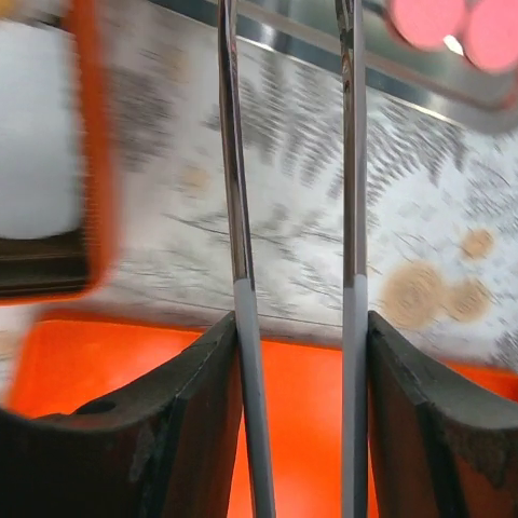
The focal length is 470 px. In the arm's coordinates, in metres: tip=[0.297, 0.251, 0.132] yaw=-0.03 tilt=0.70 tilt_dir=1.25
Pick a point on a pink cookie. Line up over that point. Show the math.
Pink cookie: at (500, 26)
Where the gripper would land: (253, 252)
Gap right in the image ≈ 0.143 m
Gap up in the image ≈ 0.127 m
Image right, in the arm's axes = (cos(yaw), sin(yaw)) = (cos(-0.03), sin(-0.03)) = (1.000, -0.030)
Image up, in the arm's axes = (-sin(yaw), cos(yaw)) = (0.030, 1.000)
Move = gap right × image right + gap up × image up = 0.143 × (1.000, -0.030) + 0.127 × (0.030, 1.000) = (0.147, 0.123) m
Target = tip + move = (0.297, 0.251) + (0.147, 0.123) = (0.444, 0.374) m
Distance to move = √(0.147² + 0.123²) = 0.192 m
Lined up before the move (within 0.02 m)? 0.192 ≥ 0.02, so no
